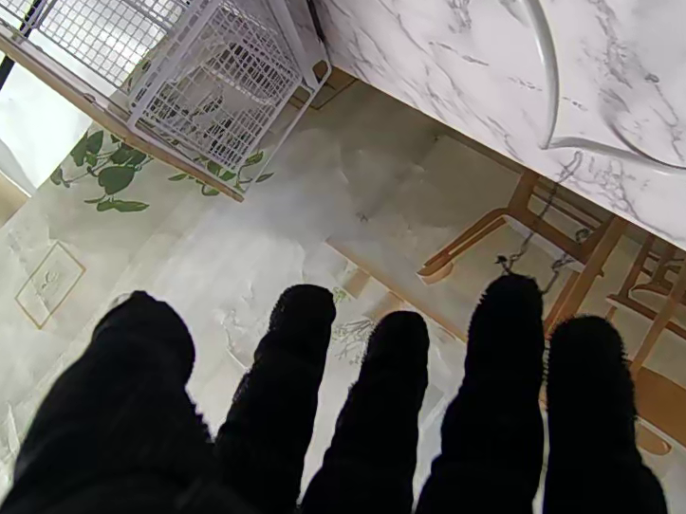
Operator: Distance of pixel <672, 8> from camera < 34 centimeters? (yes/no)
Robot: Yes
Operator: Does pixel <438, 331> sit beyond the 100 centimeters mark from the camera? (yes/no)
Robot: No
Operator: Work out how far pixel <665, 417> is from pixel <672, 8>. Measure in cm.
Robot: 52.8
Operator: depth of pixel <588, 297>
Measure in cm.
Robot: 66.3
